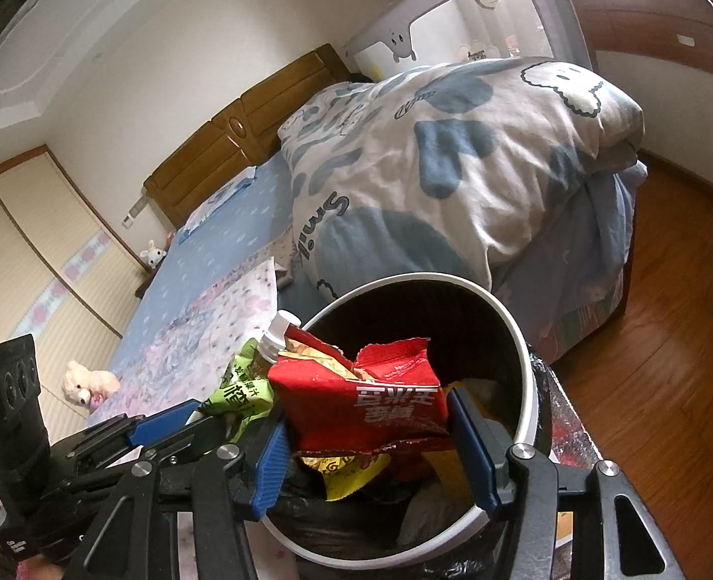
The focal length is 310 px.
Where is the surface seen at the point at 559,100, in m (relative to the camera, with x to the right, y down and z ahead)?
(0.250, -0.247, 0.277)

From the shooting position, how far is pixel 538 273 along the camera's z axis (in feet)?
1.36

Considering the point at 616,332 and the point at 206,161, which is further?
the point at 206,161

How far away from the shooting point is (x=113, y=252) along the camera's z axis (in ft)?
6.88

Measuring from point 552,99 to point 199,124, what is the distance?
2403 mm

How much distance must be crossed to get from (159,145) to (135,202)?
530 mm

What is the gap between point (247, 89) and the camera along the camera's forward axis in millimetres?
1842

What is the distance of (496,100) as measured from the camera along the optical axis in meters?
0.33

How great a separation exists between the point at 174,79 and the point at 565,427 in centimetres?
283.4

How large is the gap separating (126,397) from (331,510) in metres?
0.53

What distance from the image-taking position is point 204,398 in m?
0.31

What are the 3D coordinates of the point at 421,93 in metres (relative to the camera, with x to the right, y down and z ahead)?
(0.120, -0.384, 0.508)

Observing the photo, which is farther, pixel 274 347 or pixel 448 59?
pixel 448 59

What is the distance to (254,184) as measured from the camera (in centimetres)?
165.1

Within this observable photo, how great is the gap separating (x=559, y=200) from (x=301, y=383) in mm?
354

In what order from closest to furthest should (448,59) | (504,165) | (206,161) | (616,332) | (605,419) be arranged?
(504,165) < (605,419) < (616,332) < (448,59) < (206,161)

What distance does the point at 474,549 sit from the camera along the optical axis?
0.379 ft

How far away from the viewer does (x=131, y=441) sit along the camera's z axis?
0.473ft

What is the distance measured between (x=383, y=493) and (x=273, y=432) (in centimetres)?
19.8

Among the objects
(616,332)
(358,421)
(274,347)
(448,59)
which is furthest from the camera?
(448,59)

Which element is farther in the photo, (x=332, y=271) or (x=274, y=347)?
(x=332, y=271)

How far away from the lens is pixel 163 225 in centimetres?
225.1

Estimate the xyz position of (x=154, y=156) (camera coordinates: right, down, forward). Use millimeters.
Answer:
(-1619, -1088, 1937)
